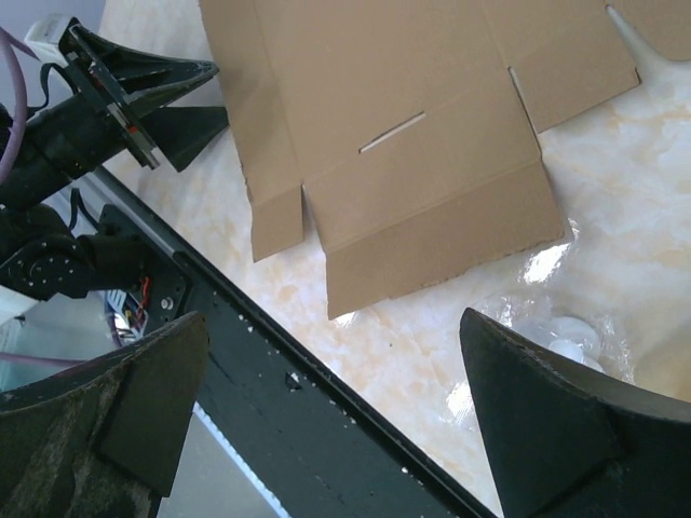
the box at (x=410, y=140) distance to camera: 311 millimetres
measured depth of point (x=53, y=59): 352 millimetres
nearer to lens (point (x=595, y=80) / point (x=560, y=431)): Point (x=560, y=431)
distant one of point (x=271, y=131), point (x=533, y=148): Point (x=271, y=131)
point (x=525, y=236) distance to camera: 254 millimetres
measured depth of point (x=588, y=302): 247 millimetres
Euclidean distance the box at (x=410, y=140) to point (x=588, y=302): 161 millimetres
